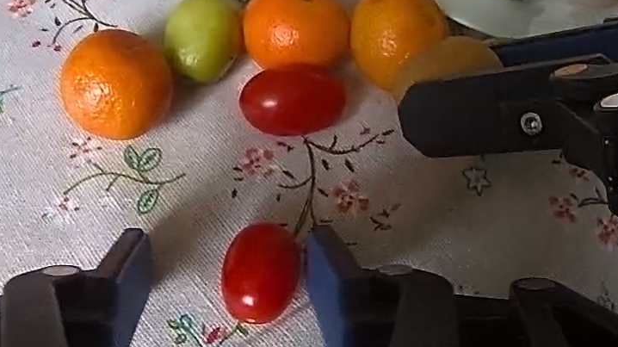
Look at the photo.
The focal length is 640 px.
Q: The cherry tomato at (281, 102) is how far from the camera?
A: 0.183 meters.
Q: Need to know how long the cherry tomato at (281, 102) is before moving on.
A: 0.031 meters.
Q: In this image, is the cherry tomato at (281, 102) narrower than 0.03 meters?
A: Yes.
Q: Give me the depth of the small red tomato at (262, 261).
A: 0.153 meters.
